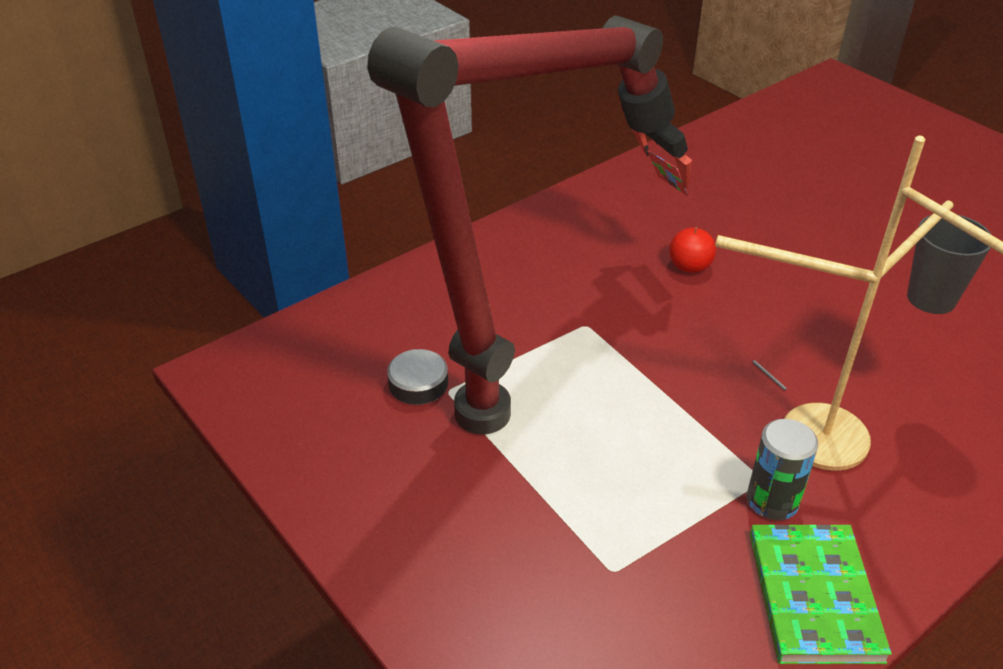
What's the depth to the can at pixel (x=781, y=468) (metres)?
1.19 m.

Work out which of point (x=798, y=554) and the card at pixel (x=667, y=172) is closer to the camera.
Point (x=798, y=554).

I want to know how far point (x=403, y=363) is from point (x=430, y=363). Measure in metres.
0.04 m.

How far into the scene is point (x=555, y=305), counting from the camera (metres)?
1.57 m.

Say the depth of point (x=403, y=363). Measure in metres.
1.42 m.

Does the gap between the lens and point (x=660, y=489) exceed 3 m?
No.

